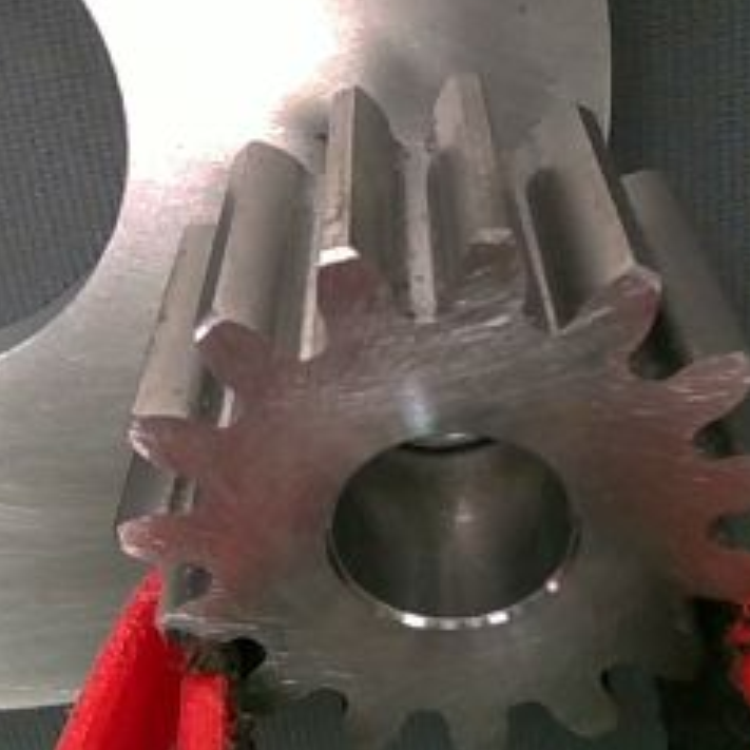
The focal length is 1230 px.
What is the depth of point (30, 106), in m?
0.116
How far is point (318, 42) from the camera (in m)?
0.107
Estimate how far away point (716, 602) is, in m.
0.078
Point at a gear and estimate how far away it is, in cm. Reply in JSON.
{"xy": [447, 469], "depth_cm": 8.6}
